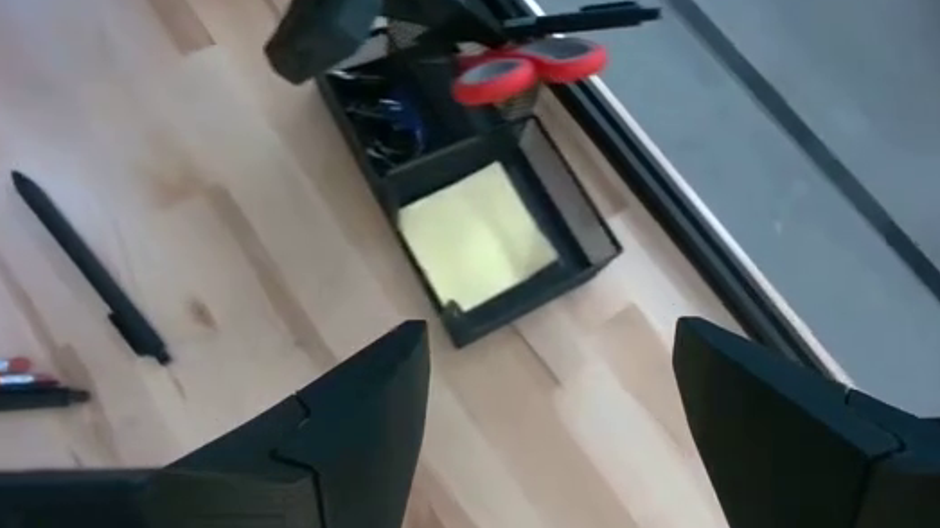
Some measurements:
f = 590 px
Q: Which direction, left or right, do you sweep the black pen at 126,318 to get it closer to the gripper, as the camera sees it?
A: right
Q: If you crop this photo from the top edge downward, is the black pen at 126,318 the last of the two to be cut away, compared with the scissors at 554,58?
A: yes
Q: If the wrist camera rolled 180 degrees about its lens axis, on which side of the black pen at 126,318 would the scissors at 554,58 appear, left or right?
A: left
